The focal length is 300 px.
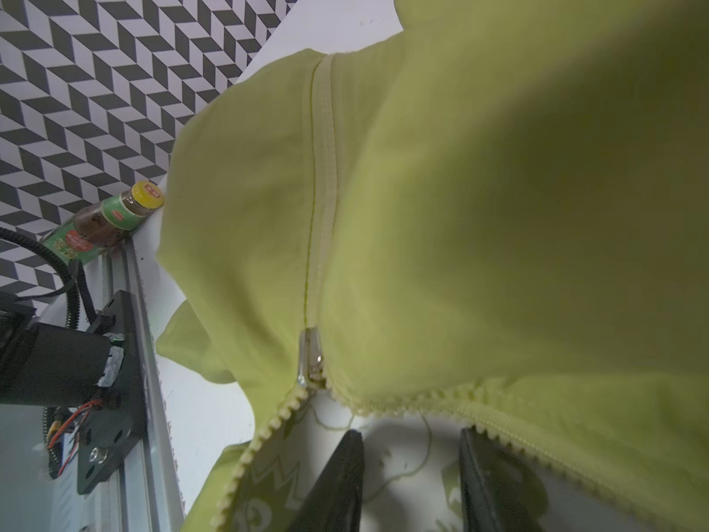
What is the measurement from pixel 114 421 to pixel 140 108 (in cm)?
42.0

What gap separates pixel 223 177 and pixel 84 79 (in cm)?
46.3

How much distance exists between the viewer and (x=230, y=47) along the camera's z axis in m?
0.503

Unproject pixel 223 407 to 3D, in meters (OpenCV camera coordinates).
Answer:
(-0.086, 0.090, 0.211)

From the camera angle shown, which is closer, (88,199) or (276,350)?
(276,350)

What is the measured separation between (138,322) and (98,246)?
0.634 feet

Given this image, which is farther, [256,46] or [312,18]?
[256,46]

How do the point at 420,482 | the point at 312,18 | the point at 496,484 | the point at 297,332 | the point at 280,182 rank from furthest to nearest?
1. the point at 312,18
2. the point at 280,182
3. the point at 297,332
4. the point at 420,482
5. the point at 496,484

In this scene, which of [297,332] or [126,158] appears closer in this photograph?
[297,332]

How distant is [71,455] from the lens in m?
0.302

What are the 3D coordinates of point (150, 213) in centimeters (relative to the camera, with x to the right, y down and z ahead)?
(-27.4, -6.6, 45.3)

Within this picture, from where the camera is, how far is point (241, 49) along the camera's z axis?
0.511 m

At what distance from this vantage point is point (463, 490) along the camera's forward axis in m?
0.075

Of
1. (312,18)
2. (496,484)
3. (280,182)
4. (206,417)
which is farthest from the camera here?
(312,18)

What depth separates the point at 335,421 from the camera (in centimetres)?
10.1

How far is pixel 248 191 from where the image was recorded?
142mm

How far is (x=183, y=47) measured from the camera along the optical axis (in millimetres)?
481

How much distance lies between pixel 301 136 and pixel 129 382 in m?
0.266

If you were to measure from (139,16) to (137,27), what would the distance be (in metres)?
0.013

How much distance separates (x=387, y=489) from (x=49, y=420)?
0.412 metres

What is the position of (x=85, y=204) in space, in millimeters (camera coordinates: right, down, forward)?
(-401, -86, 516)

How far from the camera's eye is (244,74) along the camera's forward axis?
1.677ft

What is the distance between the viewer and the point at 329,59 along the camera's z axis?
0.474 ft
